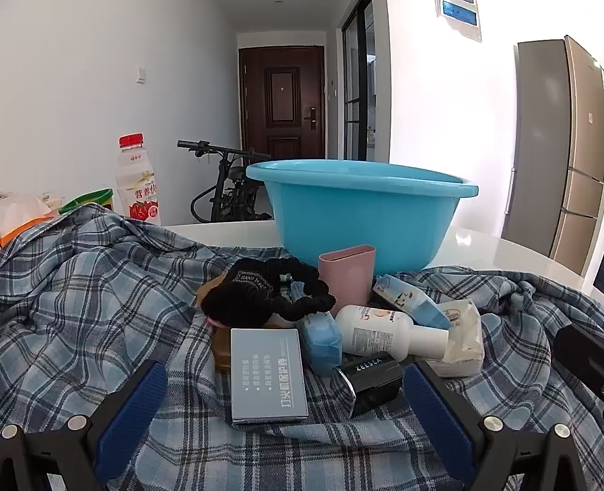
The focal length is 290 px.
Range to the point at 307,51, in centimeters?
347.0
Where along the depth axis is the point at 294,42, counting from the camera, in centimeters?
340.4
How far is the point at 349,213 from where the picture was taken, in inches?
10.5
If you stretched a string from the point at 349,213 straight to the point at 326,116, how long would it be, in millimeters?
4089
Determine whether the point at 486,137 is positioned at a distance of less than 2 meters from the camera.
Yes
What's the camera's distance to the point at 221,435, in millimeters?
147
